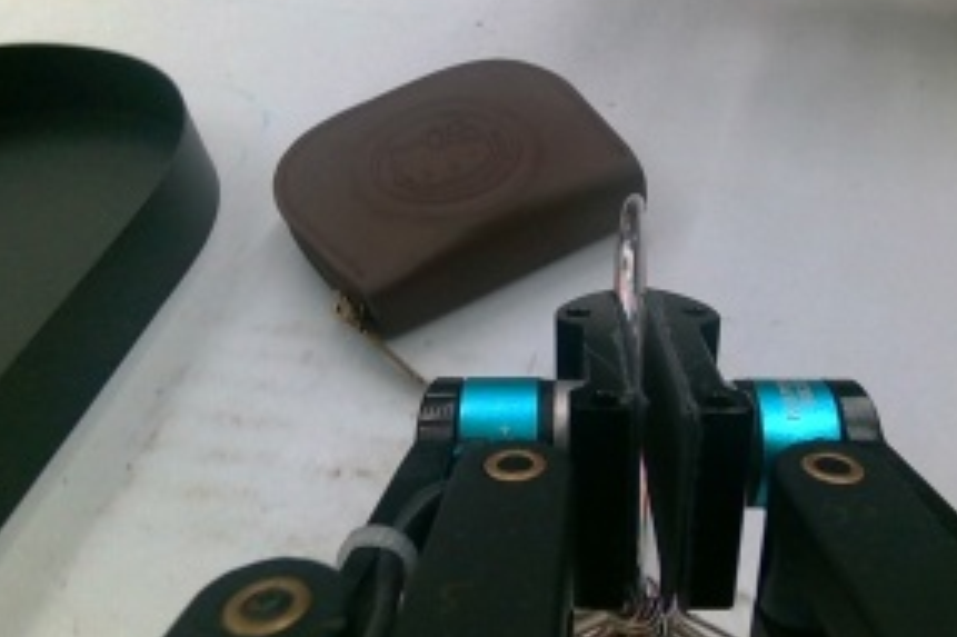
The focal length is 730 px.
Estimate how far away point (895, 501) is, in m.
0.069
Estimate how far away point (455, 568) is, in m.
0.061
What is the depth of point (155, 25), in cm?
34.8
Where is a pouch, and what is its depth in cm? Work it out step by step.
Location: (461, 178)
Edges: (305, 256), (596, 114)
Apparent size = √((596 − 305)² + (256 − 114)²) = 324 px
Actual size ≈ 10.4 cm
Distance from the camera = focal length × actual size ÷ apparent size = 730 × 10.4 ÷ 324 = 23.4 cm
